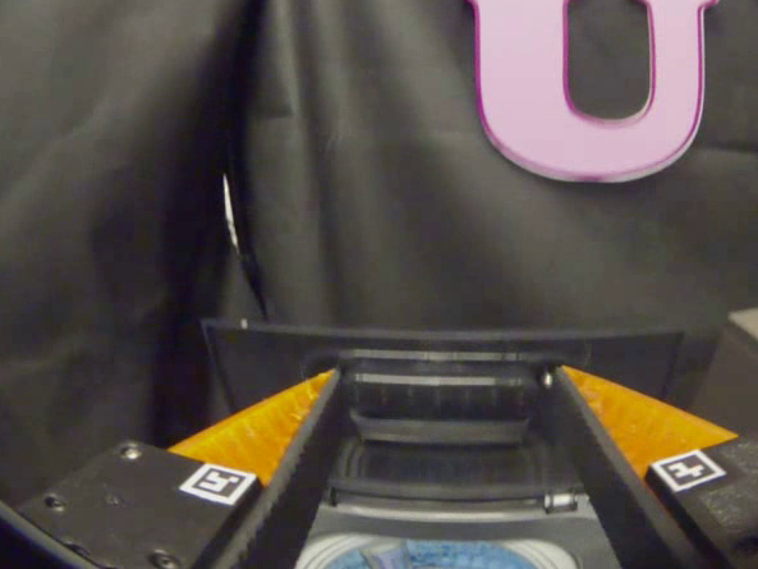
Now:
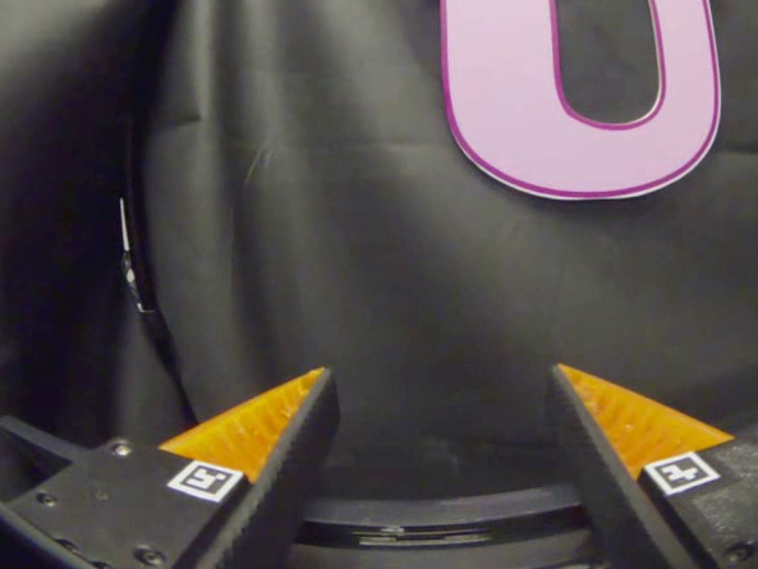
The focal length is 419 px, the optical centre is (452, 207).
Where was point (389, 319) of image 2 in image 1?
[432, 260]
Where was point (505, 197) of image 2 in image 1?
[523, 177]
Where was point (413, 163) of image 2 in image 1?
[454, 149]
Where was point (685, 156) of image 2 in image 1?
[666, 151]
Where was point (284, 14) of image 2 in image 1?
[353, 31]
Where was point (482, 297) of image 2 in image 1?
[499, 248]
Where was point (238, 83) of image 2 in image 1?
[321, 86]
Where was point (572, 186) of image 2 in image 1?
[573, 169]
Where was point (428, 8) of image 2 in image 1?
[466, 21]
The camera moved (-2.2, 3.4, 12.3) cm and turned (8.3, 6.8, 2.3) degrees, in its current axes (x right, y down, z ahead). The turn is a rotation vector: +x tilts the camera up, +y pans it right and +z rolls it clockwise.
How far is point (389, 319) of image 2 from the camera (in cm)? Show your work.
Same point in image 1: (432, 260)
Lens distortion: too large to triangulate
Depth ≈ 31.5 cm
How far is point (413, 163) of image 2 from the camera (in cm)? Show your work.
Same point in image 1: (454, 149)
Lens distortion: too large to triangulate
Depth ≈ 31.6 cm
